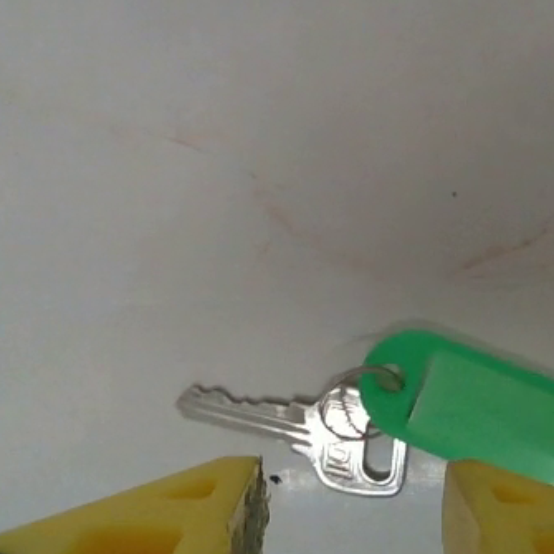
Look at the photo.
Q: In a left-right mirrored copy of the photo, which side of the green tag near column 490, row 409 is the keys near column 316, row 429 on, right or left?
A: right
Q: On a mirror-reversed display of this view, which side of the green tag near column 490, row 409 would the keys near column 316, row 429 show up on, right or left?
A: right
